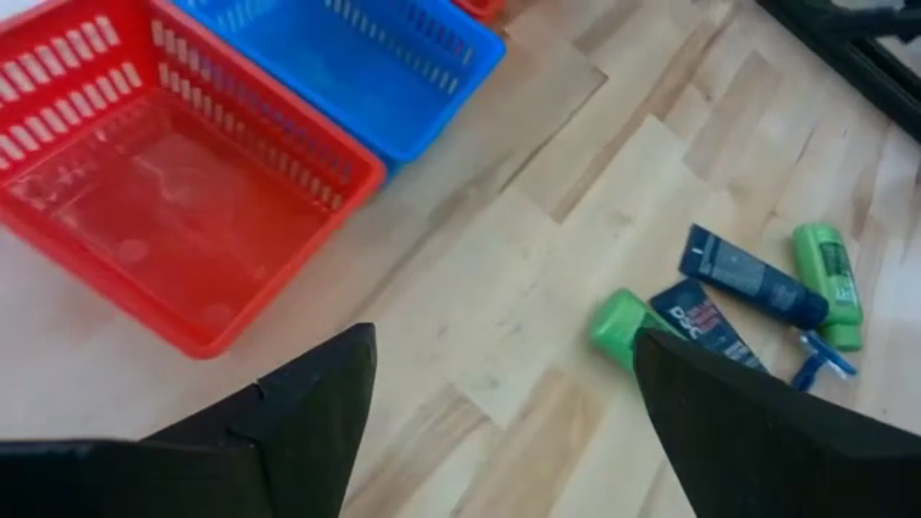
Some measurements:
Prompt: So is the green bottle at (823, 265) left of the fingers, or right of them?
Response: Right

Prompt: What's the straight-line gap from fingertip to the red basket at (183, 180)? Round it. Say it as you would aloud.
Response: Twenty-two centimetres

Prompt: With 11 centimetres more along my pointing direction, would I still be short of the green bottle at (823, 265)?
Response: Yes

